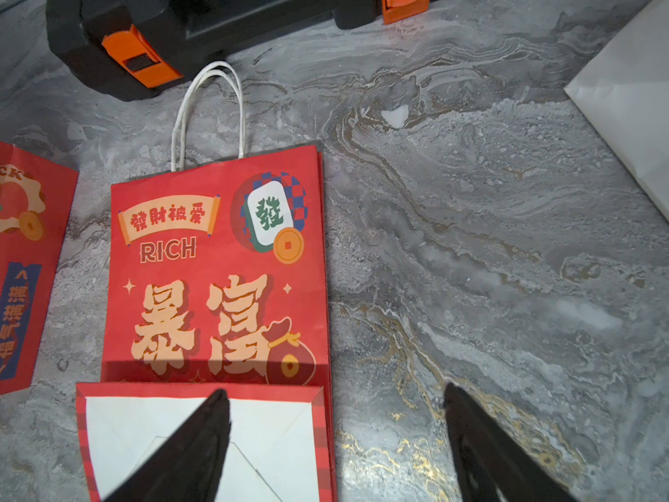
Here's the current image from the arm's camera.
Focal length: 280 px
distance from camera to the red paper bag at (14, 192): 25.7 cm
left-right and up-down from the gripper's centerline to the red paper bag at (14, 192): 30.2 cm left; 1.4 cm up
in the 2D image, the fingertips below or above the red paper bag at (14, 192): below
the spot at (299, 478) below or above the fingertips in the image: below
